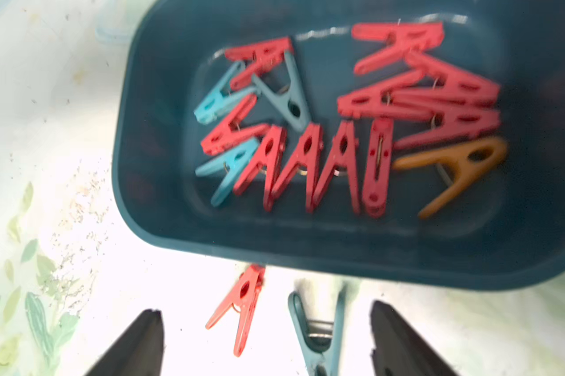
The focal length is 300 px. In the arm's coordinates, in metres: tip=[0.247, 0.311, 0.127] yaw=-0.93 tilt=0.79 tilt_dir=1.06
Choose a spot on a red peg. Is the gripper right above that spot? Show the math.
Red peg: at (268, 155)
Going straight down, the gripper lands at: (327, 272)
Gap right in the picture ≈ -0.037 m
Gap up in the picture ≈ 0.074 m
Picture right, in the arm's axes = (cos(yaw), sin(yaw)) = (cos(-0.93), sin(-0.93)) = (0.598, -0.802)
Picture up, in the arm's axes = (-sin(yaw), cos(yaw)) = (0.802, 0.598)
Move = gap right × picture right + gap up × picture up = -0.037 × (0.598, -0.802) + 0.074 × (0.802, 0.598) = (0.037, 0.074) m
Goal = tip + move = (0.247, 0.311) + (0.037, 0.074) = (0.284, 0.385) m
Length of the move = √(0.037² + 0.074²) = 0.083 m
Lined up (within 0.02 m)? 0.083 ≥ 0.02, so no
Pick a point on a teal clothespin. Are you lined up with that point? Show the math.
Teal clothespin: at (321, 350)
Going straight down, the gripper lands at: (327, 272)
Gap right in the picture ≈ -0.005 m
Gap up in the picture ≈ -0.041 m
Picture right, in the arm's axes = (cos(yaw), sin(yaw)) = (cos(-0.93), sin(-0.93)) = (0.598, -0.802)
Picture up, in the arm's axes = (-sin(yaw), cos(yaw)) = (0.802, 0.598)
Move = gap right × picture right + gap up × picture up = -0.005 × (0.598, -0.802) + (-0.041) × (0.802, 0.598) = (-0.036, -0.021) m
Goal = tip + move = (0.247, 0.311) + (-0.036, -0.021) = (0.211, 0.290) m
Length of the move = √((-0.036)² + (-0.021)²) = 0.042 m
Lined up (within 0.02 m)? 0.042 ≥ 0.02, so no
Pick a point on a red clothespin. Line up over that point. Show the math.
Red clothespin: at (244, 292)
Going straight down, the gripper lands at: (327, 272)
Gap right in the picture ≈ -0.058 m
Gap up in the picture ≈ -0.016 m
Picture right, in the arm's axes = (cos(yaw), sin(yaw)) = (cos(-0.93), sin(-0.93)) = (0.598, -0.802)
Picture up, in the arm's axes = (-sin(yaw), cos(yaw)) = (0.802, 0.598)
Move = gap right × picture right + gap up × picture up = -0.058 × (0.598, -0.802) + (-0.016) × (0.802, 0.598) = (-0.048, 0.037) m
Goal = tip + move = (0.247, 0.311) + (-0.048, 0.037) = (0.199, 0.348) m
Length of the move = √((-0.048)² + 0.037²) = 0.061 m
Lined up before moving (within 0.02 m)? 0.061 ≥ 0.02, so no
